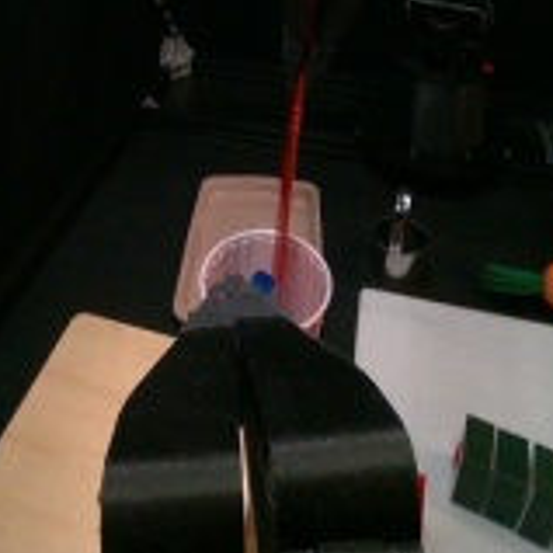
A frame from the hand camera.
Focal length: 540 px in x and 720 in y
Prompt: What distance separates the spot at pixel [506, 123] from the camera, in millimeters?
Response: 856 mm

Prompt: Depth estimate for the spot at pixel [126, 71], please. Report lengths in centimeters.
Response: 82.0 cm

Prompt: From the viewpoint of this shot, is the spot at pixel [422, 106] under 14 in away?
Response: no

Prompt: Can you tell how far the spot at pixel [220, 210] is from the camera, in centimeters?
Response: 69.3 cm

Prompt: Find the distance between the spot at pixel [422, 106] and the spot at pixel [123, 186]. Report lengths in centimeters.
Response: 42.7 cm

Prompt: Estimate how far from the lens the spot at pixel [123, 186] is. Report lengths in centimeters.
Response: 75.5 cm

